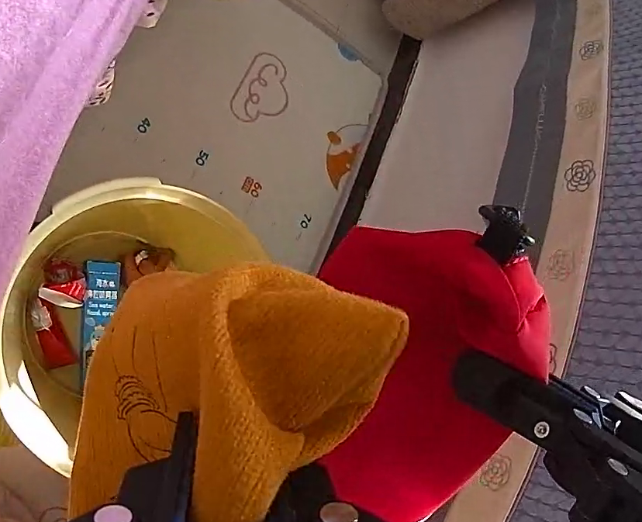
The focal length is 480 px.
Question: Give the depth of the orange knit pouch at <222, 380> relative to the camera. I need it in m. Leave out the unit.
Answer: 0.090

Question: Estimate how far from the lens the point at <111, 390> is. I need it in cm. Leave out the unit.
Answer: 11.4

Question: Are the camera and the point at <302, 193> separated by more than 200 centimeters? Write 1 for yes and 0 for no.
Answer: 0

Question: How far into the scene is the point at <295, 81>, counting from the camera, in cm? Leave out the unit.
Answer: 79.2

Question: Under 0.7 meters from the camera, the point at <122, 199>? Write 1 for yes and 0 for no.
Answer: 1

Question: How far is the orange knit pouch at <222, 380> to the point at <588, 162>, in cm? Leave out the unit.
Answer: 47.1

